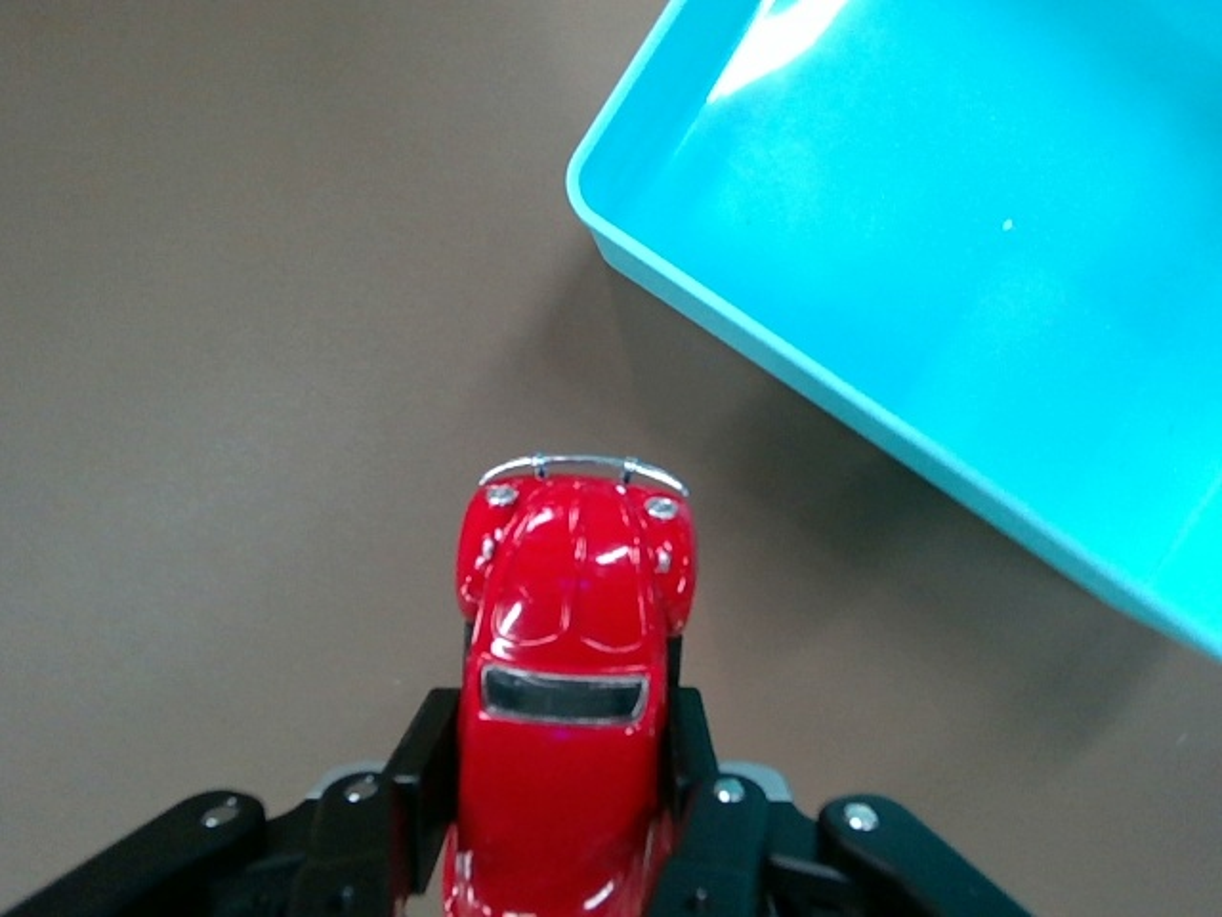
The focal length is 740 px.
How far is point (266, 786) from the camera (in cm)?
33.7
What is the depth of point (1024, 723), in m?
0.35
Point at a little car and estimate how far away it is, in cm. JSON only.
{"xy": [575, 554], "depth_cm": 13.3}
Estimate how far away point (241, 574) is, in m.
0.33
